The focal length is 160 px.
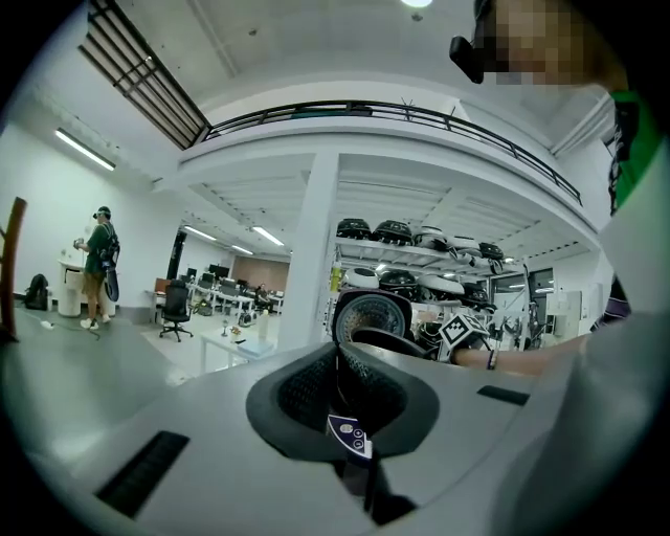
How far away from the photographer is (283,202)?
2764mm

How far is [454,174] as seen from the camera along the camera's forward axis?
117.3cm

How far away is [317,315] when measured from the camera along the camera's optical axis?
3.754ft

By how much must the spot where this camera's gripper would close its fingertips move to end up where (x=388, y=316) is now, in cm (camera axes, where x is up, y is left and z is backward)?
(-11.1, -17.6, -39.8)

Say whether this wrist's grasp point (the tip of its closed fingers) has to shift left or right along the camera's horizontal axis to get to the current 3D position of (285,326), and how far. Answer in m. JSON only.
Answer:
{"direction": "left", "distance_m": 0.351}

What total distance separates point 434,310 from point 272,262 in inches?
198.96

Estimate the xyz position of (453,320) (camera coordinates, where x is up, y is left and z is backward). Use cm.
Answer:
(-12.1, -27.3, -30.4)

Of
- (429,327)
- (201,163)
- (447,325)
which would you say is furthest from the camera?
(201,163)

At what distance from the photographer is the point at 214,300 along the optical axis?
14.630ft

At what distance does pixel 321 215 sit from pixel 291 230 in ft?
10.829

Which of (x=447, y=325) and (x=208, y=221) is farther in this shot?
(x=208, y=221)

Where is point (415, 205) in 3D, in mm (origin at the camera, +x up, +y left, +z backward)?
(986, -1274, -2257)

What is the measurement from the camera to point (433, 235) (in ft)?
3.743

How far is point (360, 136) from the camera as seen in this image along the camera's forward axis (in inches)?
49.56

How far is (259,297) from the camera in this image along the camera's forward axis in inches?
198.06

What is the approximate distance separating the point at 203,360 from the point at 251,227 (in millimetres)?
2744

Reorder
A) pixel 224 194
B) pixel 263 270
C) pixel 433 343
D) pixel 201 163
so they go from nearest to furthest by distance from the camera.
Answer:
pixel 433 343 < pixel 201 163 < pixel 224 194 < pixel 263 270

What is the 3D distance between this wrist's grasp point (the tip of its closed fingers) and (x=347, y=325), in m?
0.430

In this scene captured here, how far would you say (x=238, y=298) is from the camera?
452.6 centimetres

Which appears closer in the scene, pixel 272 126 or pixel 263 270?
pixel 272 126

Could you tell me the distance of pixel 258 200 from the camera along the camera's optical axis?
108.45 inches

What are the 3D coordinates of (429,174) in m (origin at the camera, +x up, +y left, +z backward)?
(0.916, -0.930, -1.282)

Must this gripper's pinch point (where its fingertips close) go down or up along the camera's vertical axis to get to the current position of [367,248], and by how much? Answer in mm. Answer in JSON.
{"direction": "up", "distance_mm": 215}

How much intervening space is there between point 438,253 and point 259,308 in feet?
17.583

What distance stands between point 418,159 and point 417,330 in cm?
157.5

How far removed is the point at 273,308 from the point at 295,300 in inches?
176.36

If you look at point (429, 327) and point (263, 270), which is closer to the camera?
point (429, 327)
